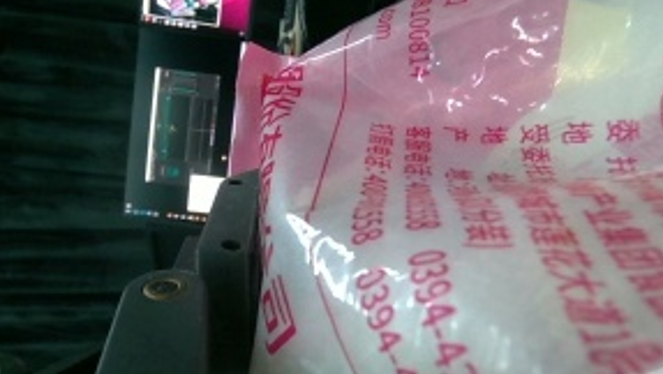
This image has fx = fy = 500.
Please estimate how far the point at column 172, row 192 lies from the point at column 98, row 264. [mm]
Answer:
534mm
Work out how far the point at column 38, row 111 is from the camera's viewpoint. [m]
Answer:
1.770m
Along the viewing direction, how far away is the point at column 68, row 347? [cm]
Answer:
181.7cm
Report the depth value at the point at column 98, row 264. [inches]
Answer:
71.7in
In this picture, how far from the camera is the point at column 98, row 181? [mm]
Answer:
1812mm
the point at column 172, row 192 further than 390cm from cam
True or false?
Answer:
false
